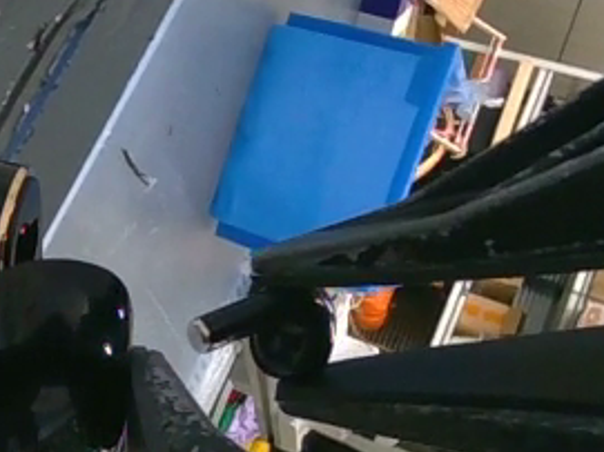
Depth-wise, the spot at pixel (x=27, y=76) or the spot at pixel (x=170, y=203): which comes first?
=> The spot at pixel (x=27, y=76)
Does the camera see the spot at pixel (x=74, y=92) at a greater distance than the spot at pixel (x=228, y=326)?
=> Yes
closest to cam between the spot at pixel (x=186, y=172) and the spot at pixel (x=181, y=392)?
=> The spot at pixel (x=181, y=392)
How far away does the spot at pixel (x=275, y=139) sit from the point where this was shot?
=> Approximately 618 millimeters
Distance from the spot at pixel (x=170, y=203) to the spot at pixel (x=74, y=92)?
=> Approximately 168 millimeters
